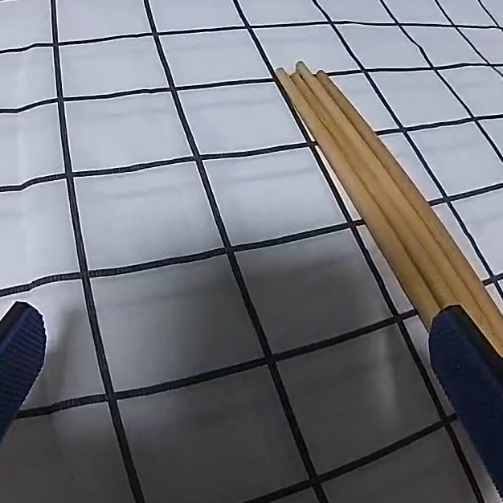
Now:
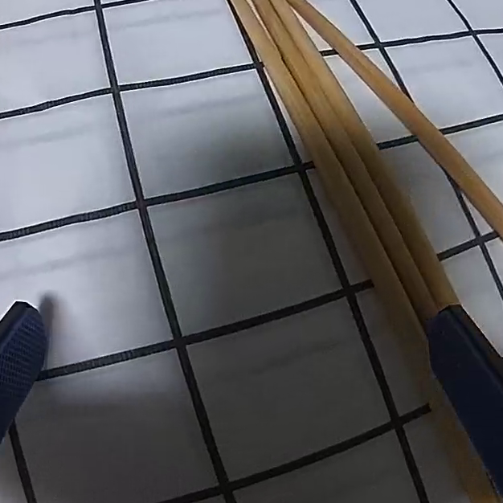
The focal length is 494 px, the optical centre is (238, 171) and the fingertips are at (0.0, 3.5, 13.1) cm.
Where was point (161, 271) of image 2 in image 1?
[250, 305]
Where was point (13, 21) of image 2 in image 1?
[97, 94]
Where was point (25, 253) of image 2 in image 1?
[126, 287]
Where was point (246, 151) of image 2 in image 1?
[308, 211]
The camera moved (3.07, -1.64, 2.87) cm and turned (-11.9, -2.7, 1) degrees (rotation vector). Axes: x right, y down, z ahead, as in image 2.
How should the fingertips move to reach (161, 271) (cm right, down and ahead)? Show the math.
Same point in image 1: (250, 305)
Lens distortion: small
With the camera's turn undone = (250, 305) rotated by (11.9, 2.7, -1) degrees = (274, 199)
Parallax in x = 274 - 161 = 113 px
Pixels from centre = 274 - 238 = 36 px
Depth = (focal length * move right - pixels from centre * move ahead) / parallax = (494 * 3.07 - 36 * 2.87) / 113 = (1516.58 - 103.32) / 113 = 1413.26 / 113 = 12.5 cm
Right of the camera = (x - centre x) * depth / focal length = (161 - 238) * 12.5 / 494 = -1.9 cm
Down from the camera = (y - centre y) * depth / focal length = (271 - 171) * 12.5 / 494 = 2.5 cm
Offset = (right, down, depth) - fingertips = (-1.9, 2.5, 12.5) - (0.0, 3.5, 13.1) = (-1.9, -1.0, -0.6) cm
Would closing now pinch that exact spot? yes
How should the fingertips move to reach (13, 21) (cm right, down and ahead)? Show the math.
Same point in image 1: (97, 94)
Lens distortion: too large to triangulate
Depth by eye ~ 15.6 cm
Right of the camera ~ -8.0 cm
Down from the camera ~ -5.3 cm
Offset = (right, down, depth) - fingertips = (-8.0, -5.3, 15.6) - (0.0, 3.5, 13.1) = (-8.0, -8.8, 2.5) cm
Would closing now pinch that exact spot? no
